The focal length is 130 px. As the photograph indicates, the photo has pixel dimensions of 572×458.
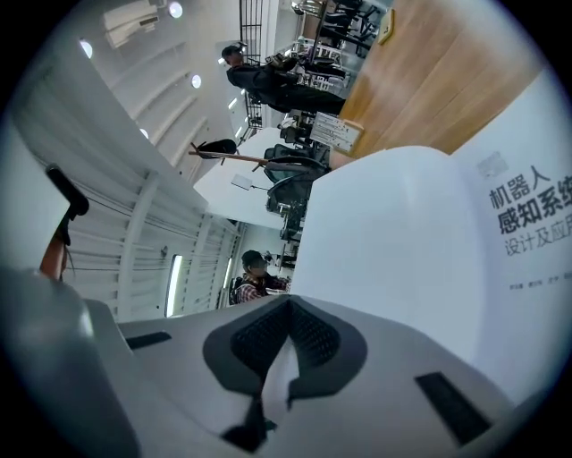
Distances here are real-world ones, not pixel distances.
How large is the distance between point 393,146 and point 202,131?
21.528 feet

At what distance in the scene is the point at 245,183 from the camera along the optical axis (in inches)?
102.92

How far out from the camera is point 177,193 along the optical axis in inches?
76.45

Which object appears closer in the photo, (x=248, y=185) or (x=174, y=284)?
(x=174, y=284)

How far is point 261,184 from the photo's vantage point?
3.470m

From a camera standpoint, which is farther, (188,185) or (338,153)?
(188,185)

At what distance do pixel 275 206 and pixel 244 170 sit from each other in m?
1.508

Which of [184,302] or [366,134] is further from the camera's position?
[184,302]

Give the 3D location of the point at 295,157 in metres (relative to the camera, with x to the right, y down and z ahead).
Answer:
(0.034, -0.405, 0.714)

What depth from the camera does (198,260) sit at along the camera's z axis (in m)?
3.145

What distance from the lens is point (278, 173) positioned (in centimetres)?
83.6

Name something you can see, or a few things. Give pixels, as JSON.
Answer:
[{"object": "white leaf", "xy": [393, 258]}]

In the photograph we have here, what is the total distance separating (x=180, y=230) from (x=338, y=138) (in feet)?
10.252

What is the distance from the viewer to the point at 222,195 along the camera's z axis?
125.29 inches

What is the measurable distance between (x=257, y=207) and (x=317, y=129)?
9.971 ft

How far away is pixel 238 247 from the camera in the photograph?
455.8 centimetres

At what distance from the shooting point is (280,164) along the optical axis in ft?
2.418

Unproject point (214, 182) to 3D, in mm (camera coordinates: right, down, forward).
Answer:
(-2022, -1290, 3308)
